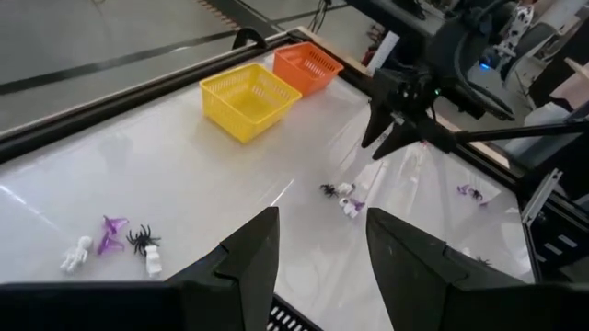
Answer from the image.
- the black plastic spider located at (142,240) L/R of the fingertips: Left.
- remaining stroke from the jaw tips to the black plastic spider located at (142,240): 17.6 cm.
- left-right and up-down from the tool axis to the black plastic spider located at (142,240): Left: 17.7 cm, then down: 12.6 cm.
